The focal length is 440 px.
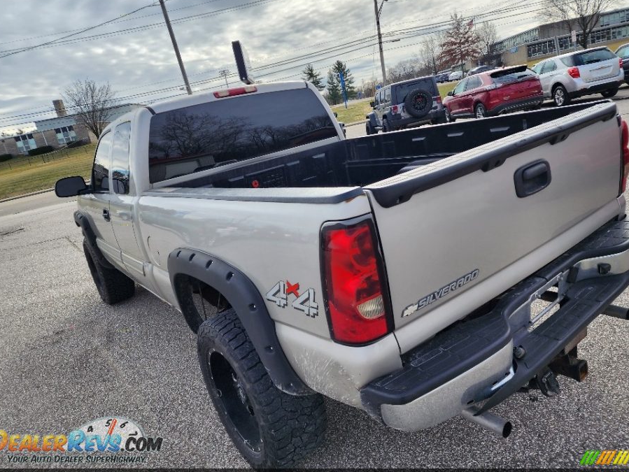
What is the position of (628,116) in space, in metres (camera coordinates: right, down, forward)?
(7.24, -2.76, 10.04)

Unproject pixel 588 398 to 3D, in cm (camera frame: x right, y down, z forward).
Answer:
(147, 87, 236)

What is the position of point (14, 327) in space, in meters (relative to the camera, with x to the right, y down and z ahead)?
(-3.32, 1.01, 4.88)

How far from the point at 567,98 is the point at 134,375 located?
1484 cm

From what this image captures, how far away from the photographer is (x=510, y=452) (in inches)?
83.8

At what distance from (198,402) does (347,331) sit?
1.83m

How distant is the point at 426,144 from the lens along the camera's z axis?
3.36 metres

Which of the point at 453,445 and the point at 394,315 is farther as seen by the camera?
the point at 453,445

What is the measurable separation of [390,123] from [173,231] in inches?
519

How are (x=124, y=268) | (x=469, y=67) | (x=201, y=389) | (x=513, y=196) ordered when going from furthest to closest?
(x=469, y=67) > (x=124, y=268) > (x=201, y=389) > (x=513, y=196)

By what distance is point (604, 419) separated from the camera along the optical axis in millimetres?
2201

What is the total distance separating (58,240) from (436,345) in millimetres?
9306

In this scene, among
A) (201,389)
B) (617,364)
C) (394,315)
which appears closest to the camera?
(394,315)

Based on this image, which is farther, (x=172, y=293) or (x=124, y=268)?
(x=124, y=268)

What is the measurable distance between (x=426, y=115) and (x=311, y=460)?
13.0m

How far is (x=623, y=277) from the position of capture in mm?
2234

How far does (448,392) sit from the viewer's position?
158 cm

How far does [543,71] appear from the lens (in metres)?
14.4

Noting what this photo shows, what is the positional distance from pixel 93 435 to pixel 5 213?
16.6 meters

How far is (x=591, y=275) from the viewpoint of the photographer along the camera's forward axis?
228 cm

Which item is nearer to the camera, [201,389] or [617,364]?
[617,364]

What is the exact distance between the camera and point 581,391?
2419mm

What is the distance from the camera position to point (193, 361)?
351 centimetres
